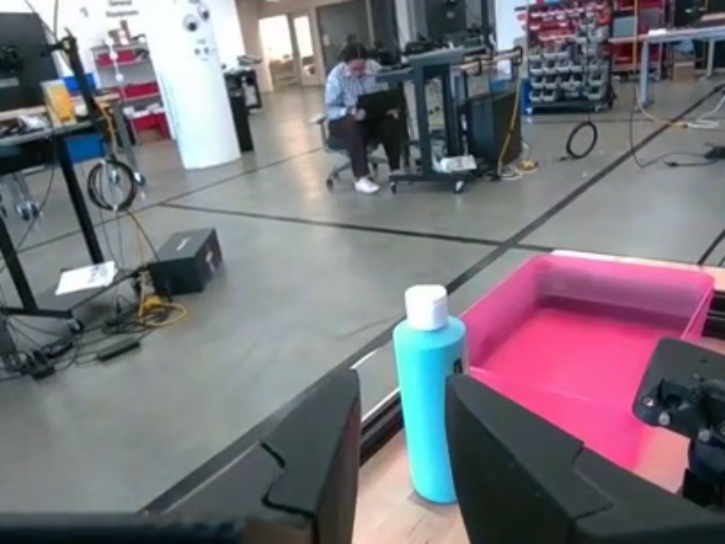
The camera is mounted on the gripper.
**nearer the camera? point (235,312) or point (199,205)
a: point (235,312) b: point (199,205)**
a

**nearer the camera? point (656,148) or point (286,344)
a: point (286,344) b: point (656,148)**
a

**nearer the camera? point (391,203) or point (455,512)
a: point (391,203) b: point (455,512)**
b

